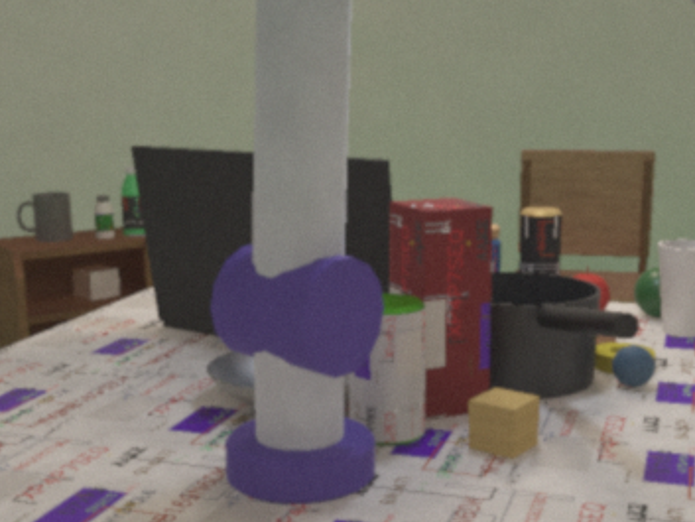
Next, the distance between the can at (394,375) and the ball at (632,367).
I'd say 28.7 cm.
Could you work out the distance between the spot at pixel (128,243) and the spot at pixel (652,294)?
approx 141.2 cm
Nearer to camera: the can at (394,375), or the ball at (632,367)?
The closer one is the can.
